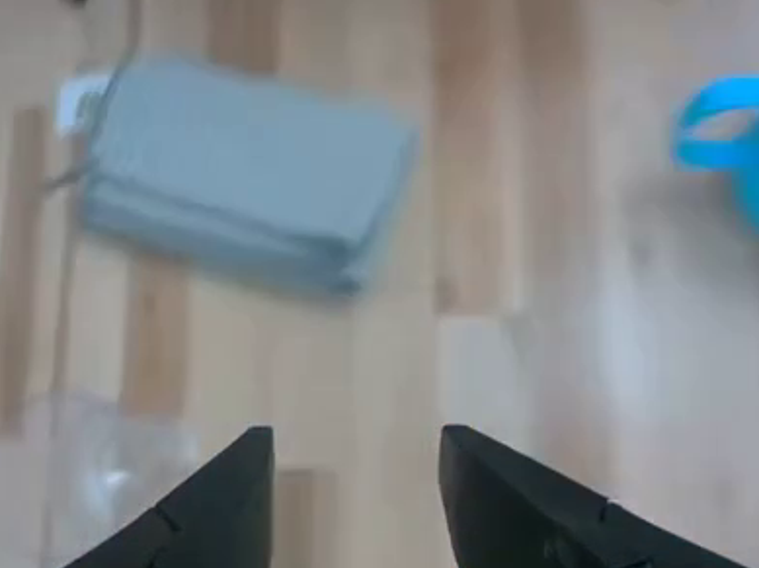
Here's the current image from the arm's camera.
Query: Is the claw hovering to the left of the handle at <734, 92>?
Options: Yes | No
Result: Yes
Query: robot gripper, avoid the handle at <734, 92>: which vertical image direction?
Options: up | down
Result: down
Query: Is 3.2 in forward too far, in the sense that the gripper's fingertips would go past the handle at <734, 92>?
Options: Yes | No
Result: No
